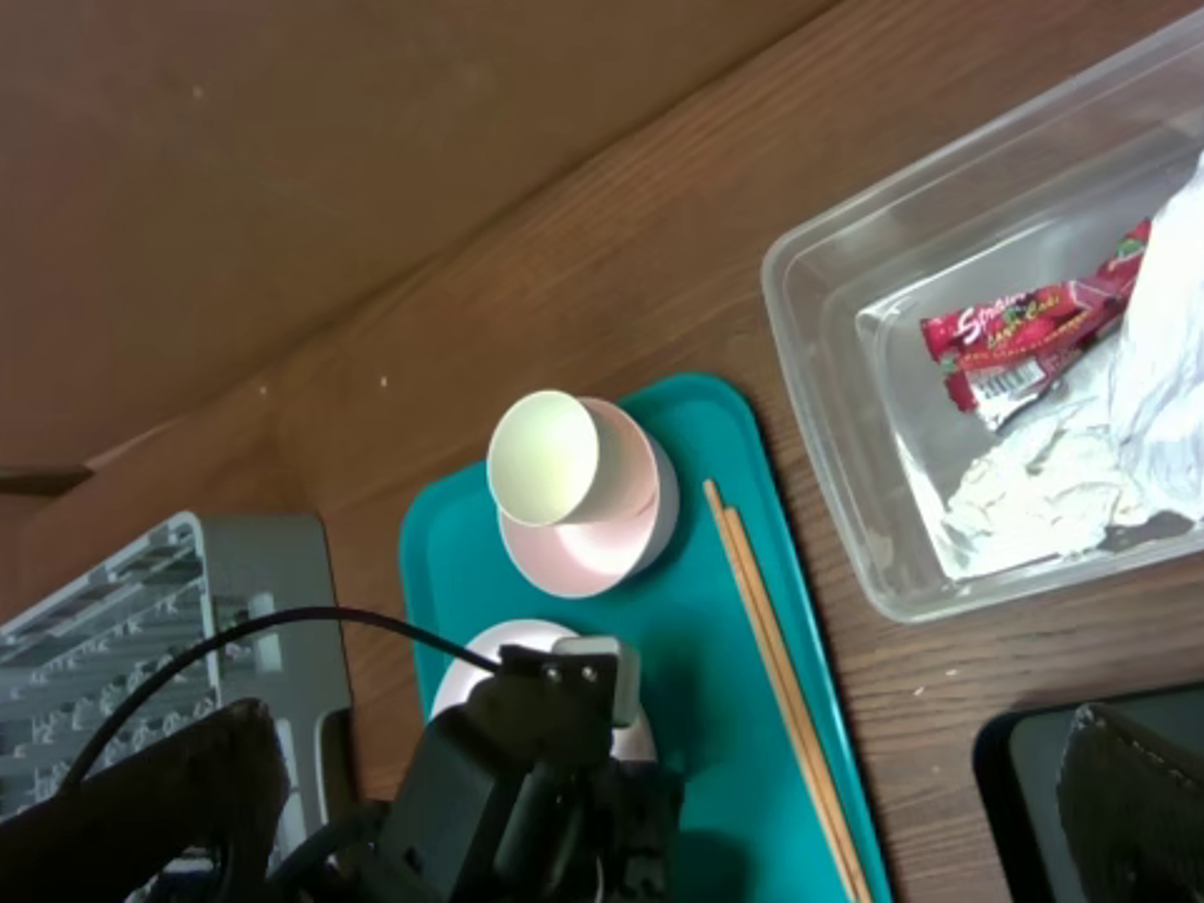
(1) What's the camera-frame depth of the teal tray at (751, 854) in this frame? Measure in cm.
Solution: 45.8 centimetres
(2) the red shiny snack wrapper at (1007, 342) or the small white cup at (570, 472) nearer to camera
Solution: the red shiny snack wrapper
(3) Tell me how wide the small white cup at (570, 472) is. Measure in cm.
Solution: 9.3 centimetres
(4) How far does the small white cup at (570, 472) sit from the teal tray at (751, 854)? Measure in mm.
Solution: 238 millimetres
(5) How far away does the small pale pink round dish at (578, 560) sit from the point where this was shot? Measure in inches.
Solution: 19.4 inches
